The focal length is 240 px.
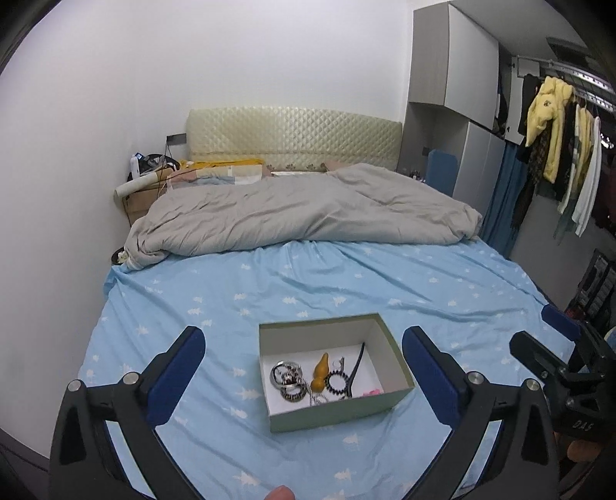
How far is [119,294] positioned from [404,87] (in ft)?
8.057

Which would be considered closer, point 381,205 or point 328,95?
point 381,205

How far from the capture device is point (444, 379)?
6.7 cm

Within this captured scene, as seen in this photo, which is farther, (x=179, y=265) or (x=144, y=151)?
(x=144, y=151)

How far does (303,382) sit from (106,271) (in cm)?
135.1

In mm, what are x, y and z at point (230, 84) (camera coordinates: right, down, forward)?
(-547, -1327, 1385)

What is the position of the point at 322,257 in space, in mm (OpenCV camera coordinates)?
(67, -5, 795)

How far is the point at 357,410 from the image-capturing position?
330 millimetres

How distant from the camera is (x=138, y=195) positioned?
1281 millimetres

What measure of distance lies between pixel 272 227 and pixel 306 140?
3.906ft

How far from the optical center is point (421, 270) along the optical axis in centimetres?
77.9

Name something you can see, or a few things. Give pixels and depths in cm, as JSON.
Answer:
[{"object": "green open box", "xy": [339, 414], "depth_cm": 32.5}, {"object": "bed sheet", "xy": [347, 277], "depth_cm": 71.5}, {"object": "cardboard box", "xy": [139, 200], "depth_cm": 130.2}, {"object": "crumpled grey duvet", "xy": [308, 212], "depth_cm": 86.3}, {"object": "padded headboard", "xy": [293, 139], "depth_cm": 165.9}, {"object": "yellow gourd pendant", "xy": [320, 371], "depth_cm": 43.3}]

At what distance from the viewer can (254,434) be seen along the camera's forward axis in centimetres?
32.7

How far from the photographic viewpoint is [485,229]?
6.739ft

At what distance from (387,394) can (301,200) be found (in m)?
0.882

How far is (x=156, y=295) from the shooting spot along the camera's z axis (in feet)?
1.825

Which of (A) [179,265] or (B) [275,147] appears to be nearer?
(A) [179,265]

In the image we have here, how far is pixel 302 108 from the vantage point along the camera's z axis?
154.8 centimetres
